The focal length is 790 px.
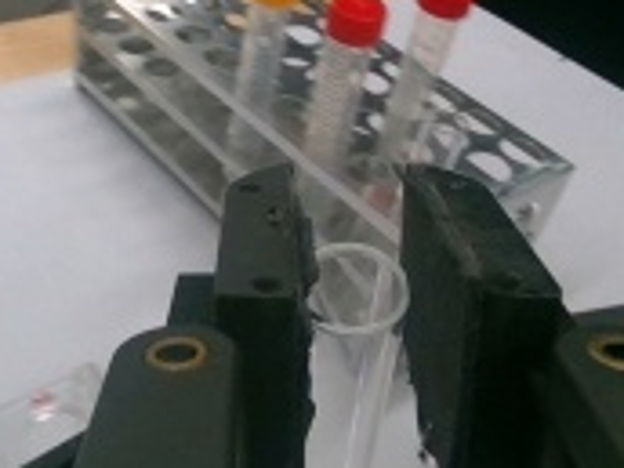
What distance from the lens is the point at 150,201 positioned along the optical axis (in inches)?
14.84

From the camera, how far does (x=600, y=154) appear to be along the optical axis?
49.2cm

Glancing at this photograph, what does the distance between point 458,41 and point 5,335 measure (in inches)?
15.79

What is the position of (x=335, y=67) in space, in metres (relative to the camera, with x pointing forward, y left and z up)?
(0.283, -0.008, 0.060)

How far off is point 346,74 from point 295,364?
8.52 inches

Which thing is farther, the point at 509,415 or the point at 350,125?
the point at 350,125

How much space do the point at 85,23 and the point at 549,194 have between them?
0.248 metres

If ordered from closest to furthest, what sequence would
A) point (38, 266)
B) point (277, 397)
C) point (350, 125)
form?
point (277, 397)
point (350, 125)
point (38, 266)

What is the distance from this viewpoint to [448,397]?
0.276ft

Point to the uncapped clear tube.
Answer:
(353, 386)

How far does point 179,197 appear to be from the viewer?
38.3cm

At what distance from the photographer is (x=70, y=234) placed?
34.9cm

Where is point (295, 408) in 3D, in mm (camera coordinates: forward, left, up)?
(80, 2, -18)

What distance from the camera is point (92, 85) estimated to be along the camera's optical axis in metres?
0.418

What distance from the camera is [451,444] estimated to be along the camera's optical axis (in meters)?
0.084

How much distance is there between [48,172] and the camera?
0.378 meters

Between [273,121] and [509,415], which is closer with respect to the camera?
[509,415]

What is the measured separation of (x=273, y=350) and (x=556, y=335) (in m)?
0.028
